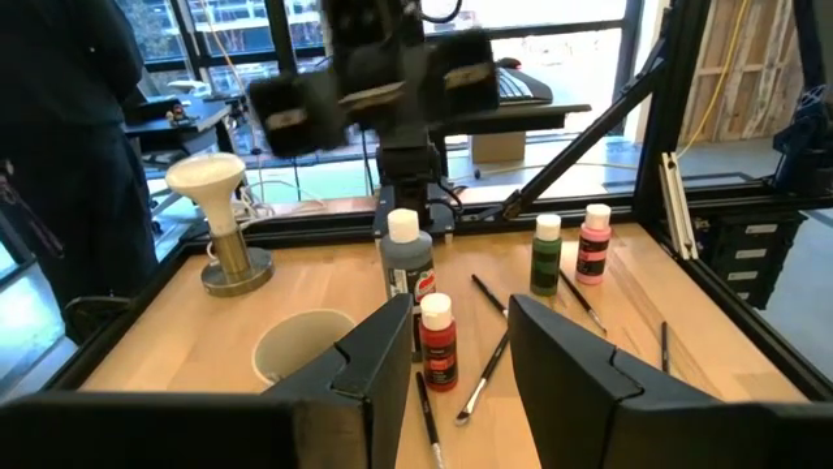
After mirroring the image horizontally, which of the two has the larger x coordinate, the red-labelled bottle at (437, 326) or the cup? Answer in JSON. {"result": "the cup"}
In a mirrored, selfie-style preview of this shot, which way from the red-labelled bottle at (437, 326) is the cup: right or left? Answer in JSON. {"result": "right"}
